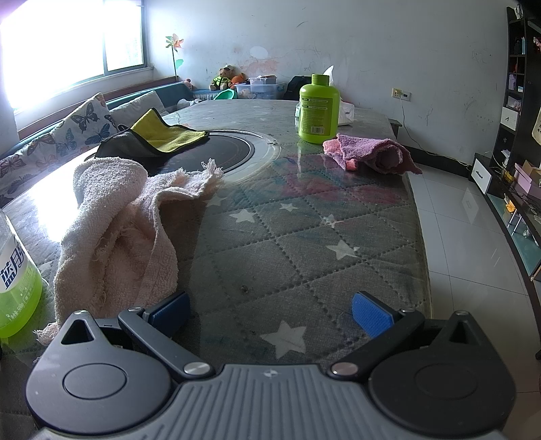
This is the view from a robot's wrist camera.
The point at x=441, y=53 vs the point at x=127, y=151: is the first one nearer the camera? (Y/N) N
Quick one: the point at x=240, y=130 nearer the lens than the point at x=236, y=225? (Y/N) N
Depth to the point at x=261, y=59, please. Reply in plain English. The z-distance from the camera to the point at x=261, y=59 is 2.08 m.
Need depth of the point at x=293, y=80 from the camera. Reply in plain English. From the viewpoint of this photo, the point at x=293, y=80 is 2.00 m away.
